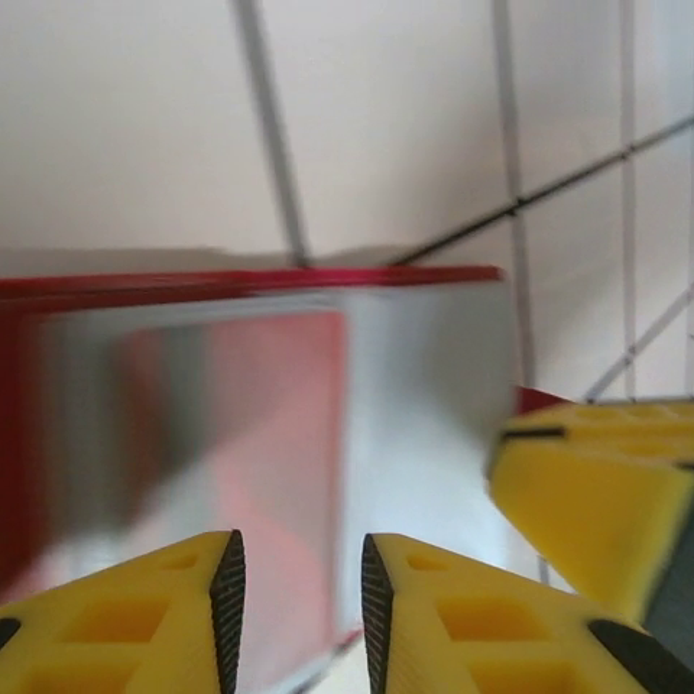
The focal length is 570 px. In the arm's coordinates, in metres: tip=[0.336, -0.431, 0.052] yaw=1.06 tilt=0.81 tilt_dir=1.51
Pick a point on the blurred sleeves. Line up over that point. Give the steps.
Blurred sleeves: pixel (269, 420)
Where the gripper would land: (208, 508)
Gap right in the picture ~ 0.015 m
Gap up in the picture ~ 0.016 m
Picture right, in the arm's axes = (cos(yaw), sin(yaw)) = (cos(1.06), sin(1.06)) = (0.489, 0.872)
Picture up, in the arm's axes = (-sin(yaw), cos(yaw)) = (-0.872, 0.489)
Move = gap right * picture right + gap up * picture up = 0.015 * (0.489, 0.872) + 0.016 * (-0.872, 0.489) = (-0.007, 0.021) m
Goal = tip + move = (0.336, -0.431) + (-0.007, 0.021) = (0.329, -0.410) m
Length of the move = sqrt((-0.007)**2 + 0.021**2) = 0.022 m
Lined up before moving (within 0.02 m)? 0.022 >= 0.02, so no
